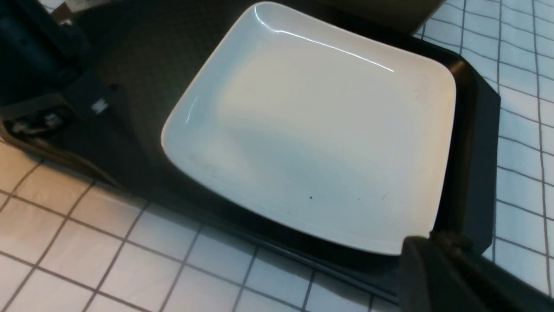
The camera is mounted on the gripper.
> Find the distance between the plate seen at <312, 130> and the camera.
1. 39.5 centimeters
2. 22.4 centimeters
3. 69.6 centimeters
1
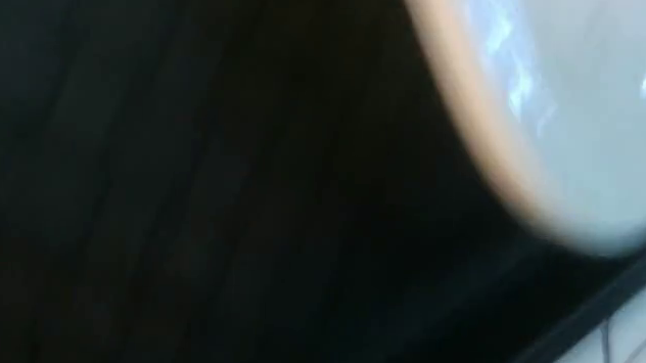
> Find the distance between the spot at <396, 184> and the camera.
1. 13.2 centimeters
2. 38.1 centimeters
3. 7.7 centimeters
4. 22.4 centimeters
1
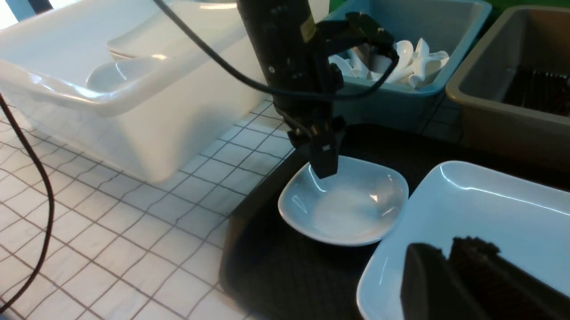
> Find the distance between the spot at <132, 21> and the camera.
1. 139.8 centimeters
2. 240.0 centimeters
3. 81.5 centimeters
4. 411.8 centimeters
3
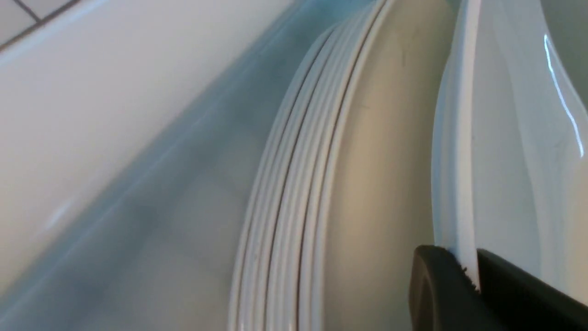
> Find the distance between the spot at <125, 208> and the camera.
1. 8.7 centimeters
2. 19.9 centimeters
3. 13.2 centimeters
4. 5.8 centimeters
2
